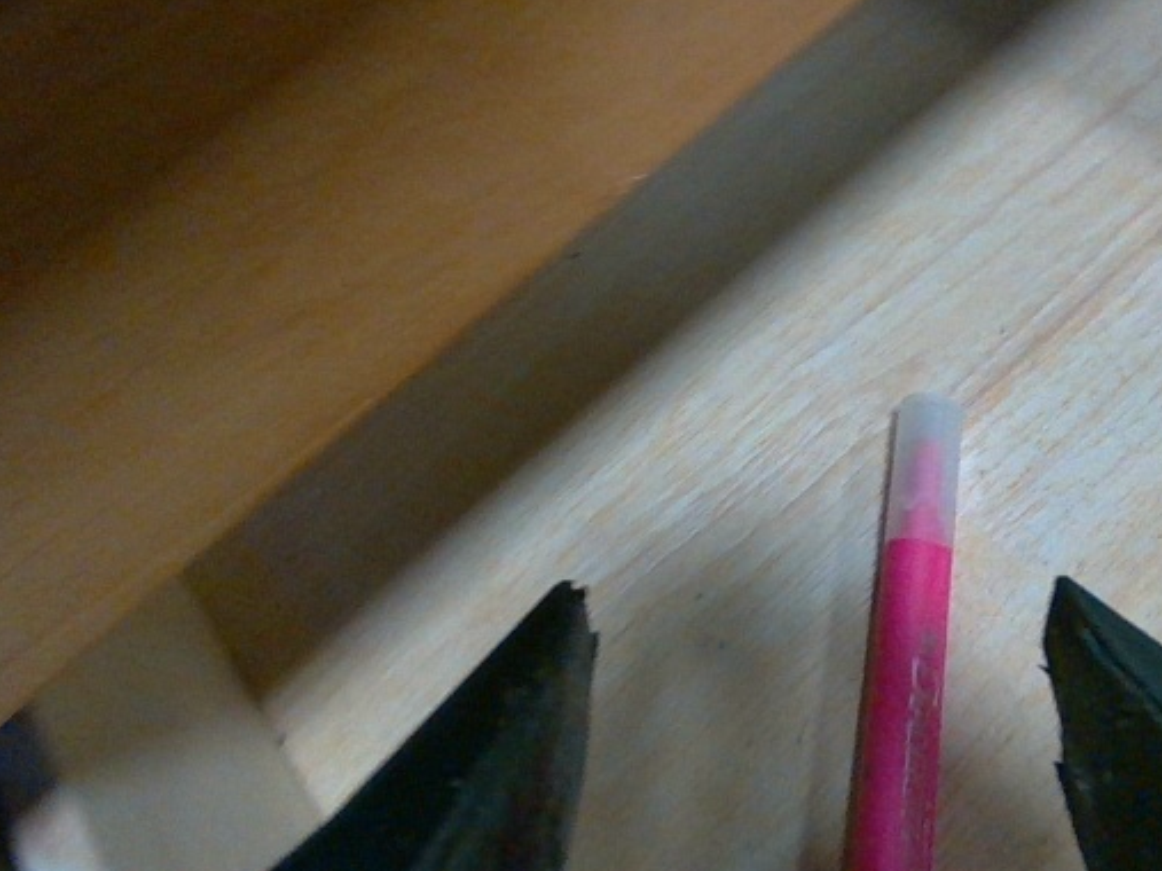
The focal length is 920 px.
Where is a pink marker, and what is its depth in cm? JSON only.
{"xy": [892, 817], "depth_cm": 17.0}
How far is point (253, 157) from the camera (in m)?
0.088
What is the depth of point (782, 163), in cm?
27.6
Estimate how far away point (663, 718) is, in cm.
20.3
